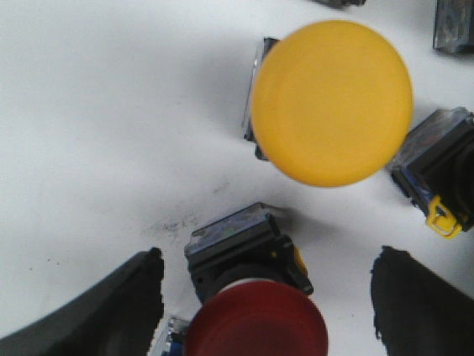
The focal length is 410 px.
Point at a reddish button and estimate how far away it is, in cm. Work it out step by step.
Pixel: (256, 342)
Opposite edges: (185, 342), (327, 342)
Size in pixels = 327 - 185 = 142 px
Real size ~ 3.7 cm
Distance = focal length * real size / size in pixels = 410 * 3.7 / 142 = 10.7 cm
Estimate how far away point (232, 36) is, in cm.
16.0
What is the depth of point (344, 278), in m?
0.19
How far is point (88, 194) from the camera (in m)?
0.17
